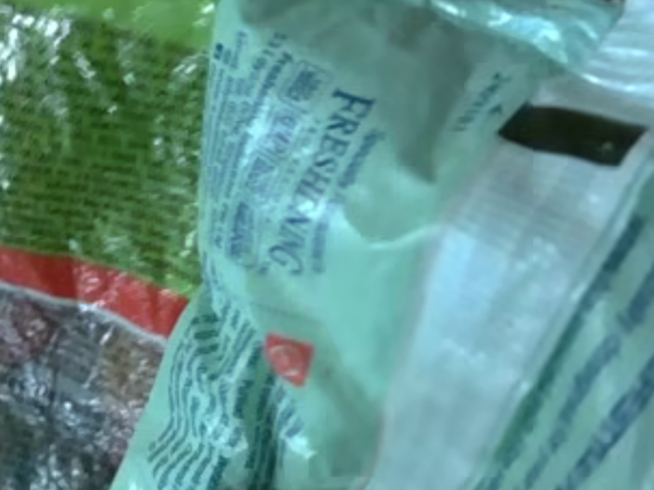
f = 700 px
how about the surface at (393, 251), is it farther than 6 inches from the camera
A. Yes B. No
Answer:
B
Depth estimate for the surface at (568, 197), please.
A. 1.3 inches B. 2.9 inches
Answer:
B
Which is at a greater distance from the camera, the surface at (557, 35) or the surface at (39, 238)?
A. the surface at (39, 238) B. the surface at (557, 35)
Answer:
A
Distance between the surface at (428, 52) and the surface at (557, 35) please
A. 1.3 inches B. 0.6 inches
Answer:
B
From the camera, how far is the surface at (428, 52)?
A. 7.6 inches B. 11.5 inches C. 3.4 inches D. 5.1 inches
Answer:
C
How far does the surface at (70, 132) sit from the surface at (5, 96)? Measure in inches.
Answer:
0.5 inches
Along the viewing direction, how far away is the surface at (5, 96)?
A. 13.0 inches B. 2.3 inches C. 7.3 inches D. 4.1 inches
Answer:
D
